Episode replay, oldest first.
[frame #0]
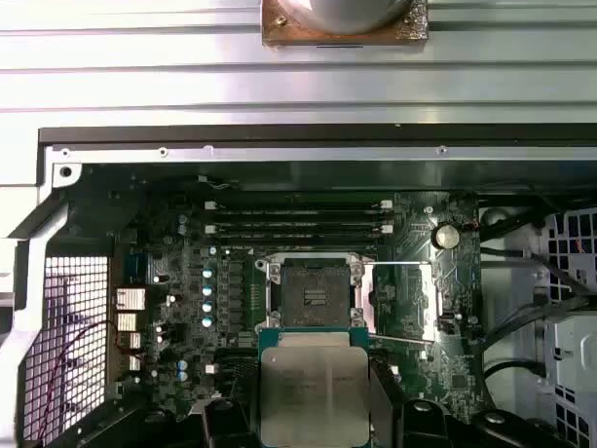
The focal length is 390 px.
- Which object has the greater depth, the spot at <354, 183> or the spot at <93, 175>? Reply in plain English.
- The spot at <354, 183> is deeper.
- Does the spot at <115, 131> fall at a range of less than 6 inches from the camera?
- no
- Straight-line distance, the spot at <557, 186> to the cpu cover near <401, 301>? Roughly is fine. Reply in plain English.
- Straight line: 6 inches.
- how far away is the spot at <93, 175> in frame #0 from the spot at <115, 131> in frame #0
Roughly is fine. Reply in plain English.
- ~2 inches
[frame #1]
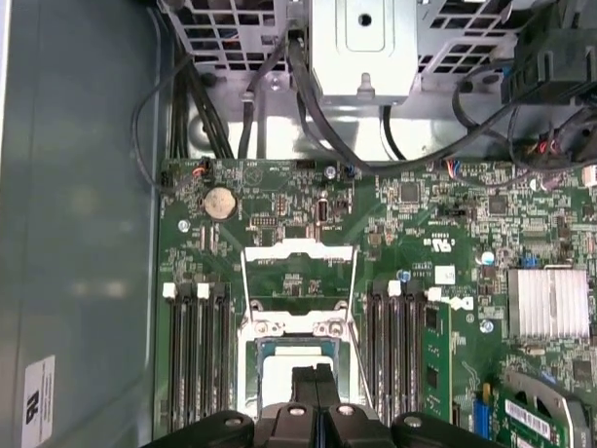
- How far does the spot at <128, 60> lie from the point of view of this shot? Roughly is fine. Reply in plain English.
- Maybe 8 inches.
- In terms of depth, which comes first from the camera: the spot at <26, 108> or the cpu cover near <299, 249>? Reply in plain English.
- The spot at <26, 108> is the nearer one.
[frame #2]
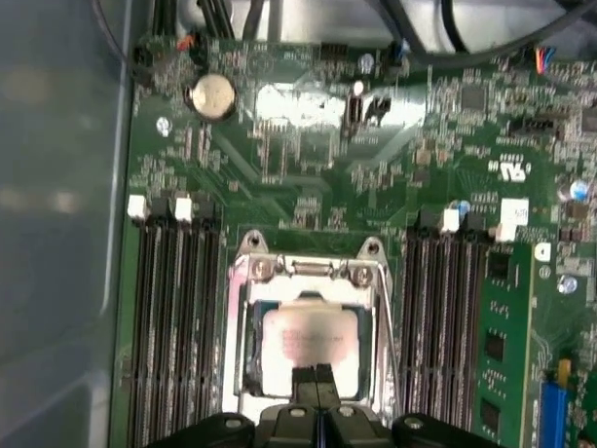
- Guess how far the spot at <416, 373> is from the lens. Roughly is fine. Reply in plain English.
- I'd estimate 7 inches.
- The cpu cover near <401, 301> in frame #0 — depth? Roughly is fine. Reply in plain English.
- Around 13 inches.
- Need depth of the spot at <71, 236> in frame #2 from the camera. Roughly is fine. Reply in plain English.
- 6 inches from the camera.
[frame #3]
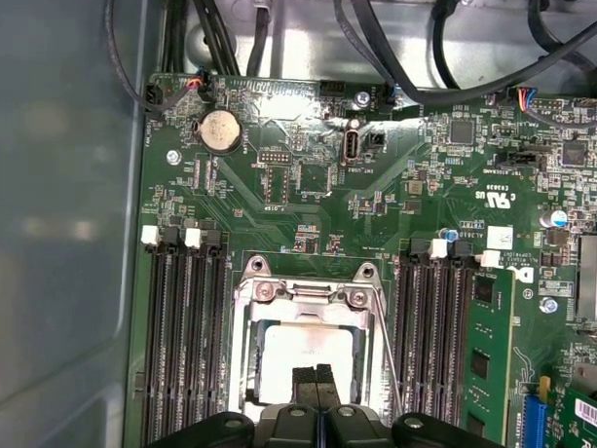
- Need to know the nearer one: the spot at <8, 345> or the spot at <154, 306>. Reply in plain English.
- The spot at <8, 345> is closer.
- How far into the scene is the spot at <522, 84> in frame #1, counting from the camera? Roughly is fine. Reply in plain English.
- Approximately 8 inches.
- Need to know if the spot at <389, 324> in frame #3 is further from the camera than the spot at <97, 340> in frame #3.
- yes
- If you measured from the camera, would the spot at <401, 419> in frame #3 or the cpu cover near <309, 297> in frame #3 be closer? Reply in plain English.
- The spot at <401, 419> in frame #3, it seems.
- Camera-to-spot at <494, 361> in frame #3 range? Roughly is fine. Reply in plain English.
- The camera is 7 inches from the spot at <494, 361> in frame #3.
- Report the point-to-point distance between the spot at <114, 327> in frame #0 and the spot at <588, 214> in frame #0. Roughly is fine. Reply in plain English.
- Estimated: 15 inches.
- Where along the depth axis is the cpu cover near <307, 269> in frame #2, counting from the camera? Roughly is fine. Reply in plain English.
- Maybe 7 inches.
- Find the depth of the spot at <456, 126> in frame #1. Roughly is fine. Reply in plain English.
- 11 inches.
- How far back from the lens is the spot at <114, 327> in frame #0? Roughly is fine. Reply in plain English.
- Approximately 12 inches.
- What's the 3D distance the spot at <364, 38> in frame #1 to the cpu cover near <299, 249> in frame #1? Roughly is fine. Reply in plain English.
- Best guess: 5 inches.
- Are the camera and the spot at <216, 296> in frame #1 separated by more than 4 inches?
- yes
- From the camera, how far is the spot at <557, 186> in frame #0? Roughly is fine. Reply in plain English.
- I'd say 13 inches.
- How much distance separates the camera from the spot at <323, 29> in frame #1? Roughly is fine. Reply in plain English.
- About 7 inches.
